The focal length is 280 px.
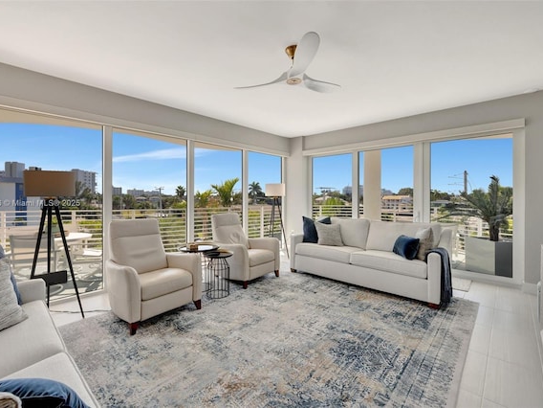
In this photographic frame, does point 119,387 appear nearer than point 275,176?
Yes

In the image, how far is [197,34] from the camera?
7.65ft

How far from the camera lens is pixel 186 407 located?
5.50 feet

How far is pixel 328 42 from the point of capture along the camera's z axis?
2445 millimetres

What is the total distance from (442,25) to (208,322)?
10.9 feet

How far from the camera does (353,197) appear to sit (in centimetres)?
564

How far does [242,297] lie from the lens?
11.5ft

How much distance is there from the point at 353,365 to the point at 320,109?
348 centimetres

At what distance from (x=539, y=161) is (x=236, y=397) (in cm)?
454

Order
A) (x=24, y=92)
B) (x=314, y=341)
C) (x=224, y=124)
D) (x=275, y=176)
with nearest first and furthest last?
(x=314, y=341) < (x=24, y=92) < (x=224, y=124) < (x=275, y=176)

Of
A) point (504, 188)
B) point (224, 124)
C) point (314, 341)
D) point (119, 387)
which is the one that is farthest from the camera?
point (224, 124)

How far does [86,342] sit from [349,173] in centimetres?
495

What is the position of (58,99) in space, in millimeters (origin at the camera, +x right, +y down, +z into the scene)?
(-2474, -1215, 3159)

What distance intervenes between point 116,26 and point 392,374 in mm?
3394

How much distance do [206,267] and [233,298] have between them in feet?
3.32

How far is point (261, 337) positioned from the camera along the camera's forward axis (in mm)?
2506

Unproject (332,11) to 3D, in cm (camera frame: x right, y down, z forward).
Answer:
(44, -140, 204)

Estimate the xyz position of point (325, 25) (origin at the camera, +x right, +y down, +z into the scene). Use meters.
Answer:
(0.42, -1.40, 2.20)

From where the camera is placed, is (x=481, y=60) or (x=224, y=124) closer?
(x=481, y=60)

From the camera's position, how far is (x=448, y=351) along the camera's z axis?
7.65ft

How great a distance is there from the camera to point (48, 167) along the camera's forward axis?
127 inches

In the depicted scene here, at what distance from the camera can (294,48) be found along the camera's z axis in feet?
8.17

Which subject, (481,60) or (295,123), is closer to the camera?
(481,60)
